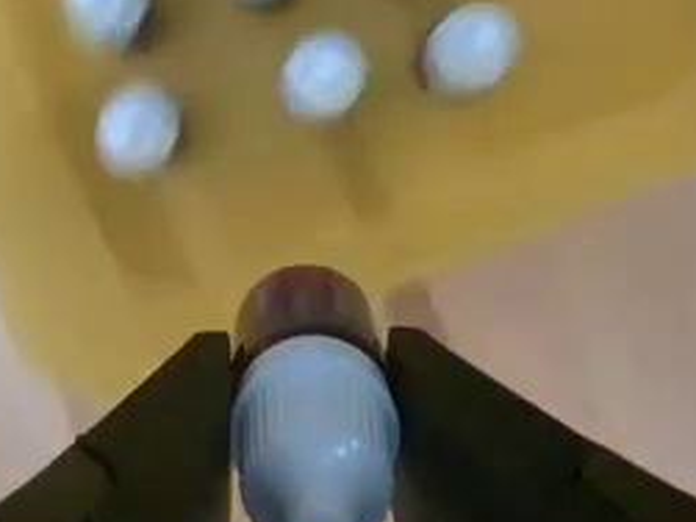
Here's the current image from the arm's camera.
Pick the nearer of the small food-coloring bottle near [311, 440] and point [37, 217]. small food-coloring bottle near [311, 440]
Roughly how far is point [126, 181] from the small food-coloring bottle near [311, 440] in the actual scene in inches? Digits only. 6.4
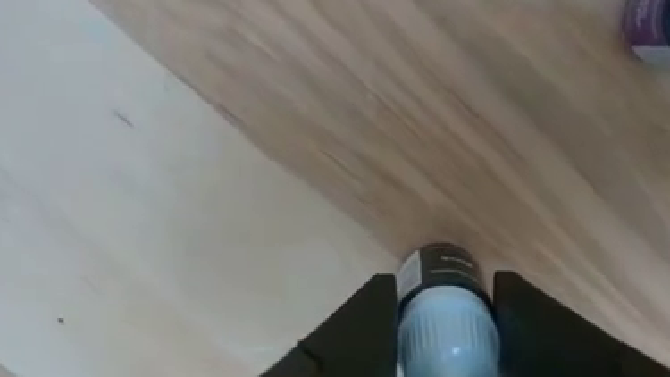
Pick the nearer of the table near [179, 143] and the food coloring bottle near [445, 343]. food coloring bottle
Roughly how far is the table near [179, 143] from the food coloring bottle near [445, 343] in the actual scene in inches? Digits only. 2.9
